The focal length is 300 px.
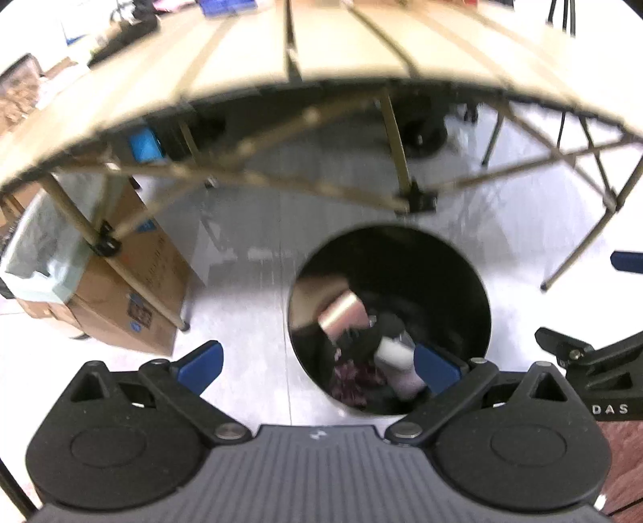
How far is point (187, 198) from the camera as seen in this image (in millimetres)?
788

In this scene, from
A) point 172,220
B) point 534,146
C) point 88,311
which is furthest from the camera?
point 534,146

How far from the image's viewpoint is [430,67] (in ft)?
0.399

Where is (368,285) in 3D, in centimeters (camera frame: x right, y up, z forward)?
(7.6, -2.4, 46.8)

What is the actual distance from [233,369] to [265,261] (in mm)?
249

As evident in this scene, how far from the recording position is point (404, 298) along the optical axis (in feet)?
1.525

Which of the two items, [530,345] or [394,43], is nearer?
[394,43]

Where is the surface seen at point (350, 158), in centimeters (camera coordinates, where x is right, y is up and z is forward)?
(8.6, 31.9, 82.1)

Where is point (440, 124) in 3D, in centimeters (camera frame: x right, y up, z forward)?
(31.5, 37.9, 67.8)

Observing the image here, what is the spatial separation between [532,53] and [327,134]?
0.780 metres

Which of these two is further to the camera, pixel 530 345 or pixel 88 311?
pixel 530 345

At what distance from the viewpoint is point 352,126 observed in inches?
35.55

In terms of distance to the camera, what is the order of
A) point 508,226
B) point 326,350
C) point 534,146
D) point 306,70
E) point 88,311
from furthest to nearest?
point 534,146 → point 508,226 → point 326,350 → point 88,311 → point 306,70

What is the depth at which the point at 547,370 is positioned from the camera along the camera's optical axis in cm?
7.5

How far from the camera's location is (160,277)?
528 mm

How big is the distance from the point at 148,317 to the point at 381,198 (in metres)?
0.447

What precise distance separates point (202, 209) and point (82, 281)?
0.480 m

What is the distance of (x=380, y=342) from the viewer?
43.5cm

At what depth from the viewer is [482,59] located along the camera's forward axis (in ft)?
0.443

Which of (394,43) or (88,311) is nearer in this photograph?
(394,43)

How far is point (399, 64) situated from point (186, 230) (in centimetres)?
72.0

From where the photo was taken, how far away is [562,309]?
1.791ft

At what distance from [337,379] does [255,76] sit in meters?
0.441
